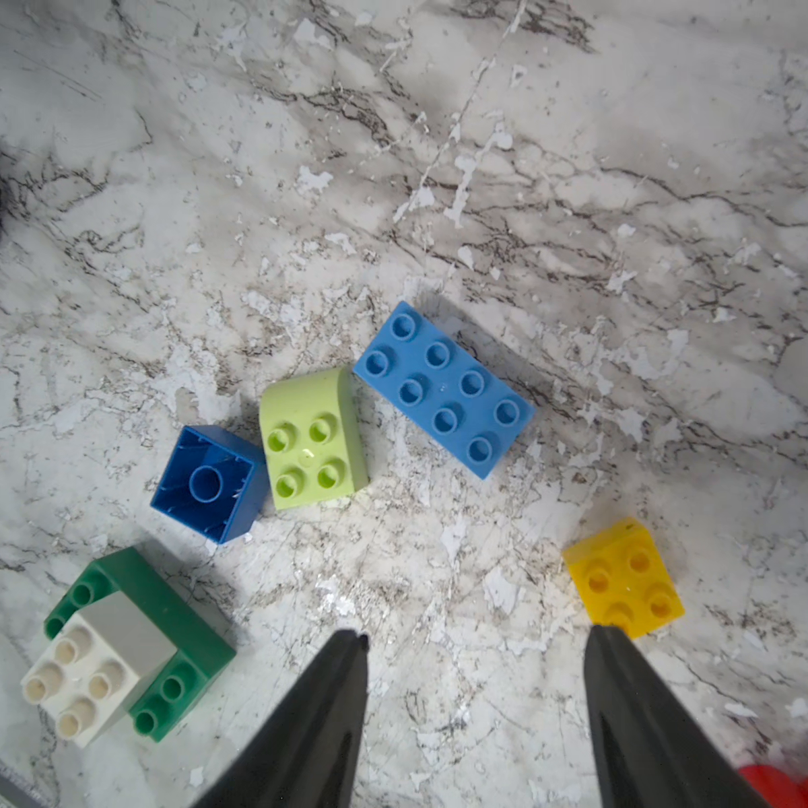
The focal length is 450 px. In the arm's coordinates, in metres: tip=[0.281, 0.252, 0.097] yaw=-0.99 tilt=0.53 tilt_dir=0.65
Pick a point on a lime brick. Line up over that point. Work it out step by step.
Lime brick: pixel (306, 408)
Where the gripper would land: (475, 549)
Offset right in the picture ≈ -0.065 m
Offset up in the picture ≈ 0.052 m
Picture right, in the arm's axes = (cos(yaw), sin(yaw)) = (cos(-0.99), sin(-0.99)) = (0.549, -0.836)
Picture up, in the arm's axes = (-sin(yaw), cos(yaw)) = (0.836, 0.549)
Move = offset right · picture right + offset up · picture up = -0.065 · (0.549, -0.836) + 0.052 · (0.836, 0.549) = (0.008, 0.083) m
Target = tip + move = (0.281, 0.252) + (0.008, 0.083) = (0.289, 0.335) m
Length of the move = √(0.008² + 0.083²) = 0.083 m
Already lined up (within 0.02 m)? 0.083 ≥ 0.02, so no
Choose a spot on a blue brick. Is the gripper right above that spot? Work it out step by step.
Blue brick: pixel (414, 365)
Where the gripper would land: (475, 549)
Offset right in the picture ≈ -0.024 m
Offset up in the picture ≈ 0.067 m
Picture right, in the arm's axes = (cos(yaw), sin(yaw)) = (cos(-0.99), sin(-0.99)) = (0.549, -0.836)
Picture up, in the arm's axes = (-sin(yaw), cos(yaw)) = (0.836, 0.549)
Move = offset right · picture right + offset up · picture up = -0.024 · (0.549, -0.836) + 0.067 · (0.836, 0.549) = (0.043, 0.057) m
Target = tip + move = (0.281, 0.252) + (0.043, 0.057) = (0.324, 0.309) m
Length of the move = √(0.043² + 0.057²) = 0.071 m
Lined up (within 0.02 m)? 0.071 ≥ 0.02, so no
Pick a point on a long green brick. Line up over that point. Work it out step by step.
Long green brick: pixel (118, 574)
Where the gripper would land: (475, 549)
Offset right in the picture ≈ -0.142 m
Offset up in the picture ≈ -0.009 m
Picture right, in the arm's axes = (cos(yaw), sin(yaw)) = (cos(-0.99), sin(-0.99)) = (0.549, -0.836)
Picture up, in the arm's axes = (-sin(yaw), cos(yaw)) = (0.836, 0.549)
Move = offset right · picture right + offset up · picture up = -0.142 · (0.549, -0.836) + (-0.009) · (0.836, 0.549) = (-0.085, 0.114) m
Target = tip + move = (0.281, 0.252) + (-0.085, 0.114) = (0.196, 0.366) m
Length of the move = √((-0.085)² + 0.114²) = 0.142 m
Already lined up (within 0.02 m)? 0.142 ≥ 0.02, so no
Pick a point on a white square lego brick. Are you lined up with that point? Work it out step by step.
White square lego brick: pixel (95, 668)
Where the gripper would land: (475, 549)
Offset right in the picture ≈ -0.130 m
Offset up in the picture ≈ -0.033 m
Picture right, in the arm's axes = (cos(yaw), sin(yaw)) = (cos(-0.99), sin(-0.99)) = (0.549, -0.836)
Picture up, in the arm's axes = (-sin(yaw), cos(yaw)) = (0.836, 0.549)
Move = offset right · picture right + offset up · picture up = -0.130 · (0.549, -0.836) + (-0.033) · (0.836, 0.549) = (-0.099, 0.091) m
Target = tip + move = (0.281, 0.252) + (-0.099, 0.091) = (0.182, 0.343) m
Length of the move = √((-0.099)² + 0.091²) = 0.134 m
Lined up (within 0.02 m)? 0.134 ≥ 0.02, so no
